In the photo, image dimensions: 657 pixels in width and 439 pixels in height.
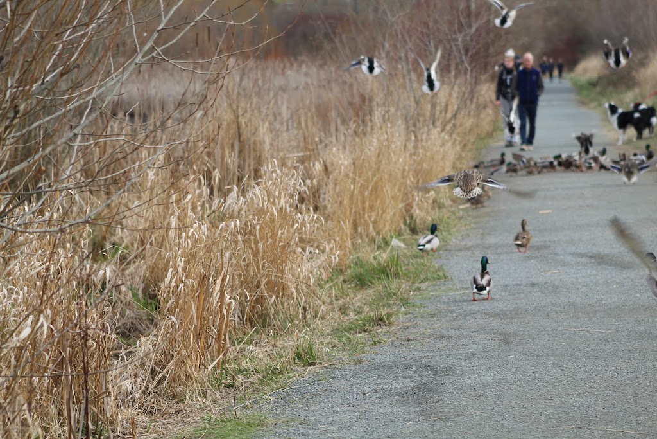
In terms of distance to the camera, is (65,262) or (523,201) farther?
(523,201)

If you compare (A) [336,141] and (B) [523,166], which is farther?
(B) [523,166]

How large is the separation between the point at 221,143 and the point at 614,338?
8718 mm

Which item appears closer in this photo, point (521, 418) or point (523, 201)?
point (521, 418)

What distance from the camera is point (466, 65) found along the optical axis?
2914 centimetres

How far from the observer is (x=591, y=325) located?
1191 centimetres

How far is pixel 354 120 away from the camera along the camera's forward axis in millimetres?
23422

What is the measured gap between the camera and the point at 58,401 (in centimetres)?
875

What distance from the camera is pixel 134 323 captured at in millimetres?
13094

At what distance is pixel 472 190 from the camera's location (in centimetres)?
1400

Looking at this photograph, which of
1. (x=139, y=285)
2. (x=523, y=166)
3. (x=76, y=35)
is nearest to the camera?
(x=76, y=35)

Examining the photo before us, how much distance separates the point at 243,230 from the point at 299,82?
1222 cm

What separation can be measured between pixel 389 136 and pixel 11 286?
10.9 metres

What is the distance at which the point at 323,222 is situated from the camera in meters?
14.7

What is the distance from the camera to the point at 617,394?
925 centimetres

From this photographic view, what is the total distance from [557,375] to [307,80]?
627 inches

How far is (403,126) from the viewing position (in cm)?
2250

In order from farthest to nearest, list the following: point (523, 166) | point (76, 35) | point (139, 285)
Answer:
point (523, 166) → point (139, 285) → point (76, 35)

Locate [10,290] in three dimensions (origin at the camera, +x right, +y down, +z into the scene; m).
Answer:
(-1.83, 0.41, 9.81)

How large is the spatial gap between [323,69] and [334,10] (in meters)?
4.82

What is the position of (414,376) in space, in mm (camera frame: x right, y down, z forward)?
(514, 939, 10211)

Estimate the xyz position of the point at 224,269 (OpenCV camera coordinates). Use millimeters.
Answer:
(-696, 336, 11437)

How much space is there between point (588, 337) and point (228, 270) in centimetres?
246
